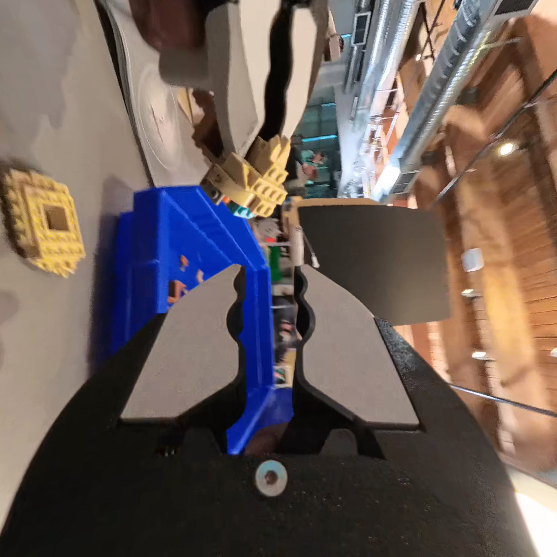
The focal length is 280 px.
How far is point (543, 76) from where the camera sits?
7.746ft

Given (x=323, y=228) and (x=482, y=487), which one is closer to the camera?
(x=482, y=487)

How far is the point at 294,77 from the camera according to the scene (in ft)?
0.49

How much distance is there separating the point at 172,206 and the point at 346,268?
462 mm

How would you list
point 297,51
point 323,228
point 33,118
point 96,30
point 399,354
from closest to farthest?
point 399,354 → point 297,51 → point 33,118 → point 96,30 → point 323,228

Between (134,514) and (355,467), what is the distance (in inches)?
1.53

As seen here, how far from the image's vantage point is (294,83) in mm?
150

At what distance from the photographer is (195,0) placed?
4.64 inches

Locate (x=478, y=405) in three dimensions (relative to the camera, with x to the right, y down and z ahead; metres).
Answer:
(2.881, 1.835, 4.011)

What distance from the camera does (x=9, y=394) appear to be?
0.14 meters

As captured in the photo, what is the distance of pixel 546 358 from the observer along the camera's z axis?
291.5 centimetres

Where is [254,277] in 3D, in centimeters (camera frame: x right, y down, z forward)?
(-4.5, 0.0, 49.2)

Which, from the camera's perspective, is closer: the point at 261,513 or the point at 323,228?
the point at 261,513

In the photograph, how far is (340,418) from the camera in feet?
0.21

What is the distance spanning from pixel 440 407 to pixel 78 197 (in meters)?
0.25

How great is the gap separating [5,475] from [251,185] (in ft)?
0.63

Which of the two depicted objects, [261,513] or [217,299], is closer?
[261,513]

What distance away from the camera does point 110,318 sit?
0.22 metres

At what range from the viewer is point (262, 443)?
3.77 inches

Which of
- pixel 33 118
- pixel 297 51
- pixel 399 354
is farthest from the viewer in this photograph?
pixel 33 118

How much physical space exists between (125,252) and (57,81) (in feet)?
0.41

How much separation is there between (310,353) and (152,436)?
0.04 m

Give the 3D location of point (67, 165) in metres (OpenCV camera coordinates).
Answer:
(-0.150, -0.080, 0.195)
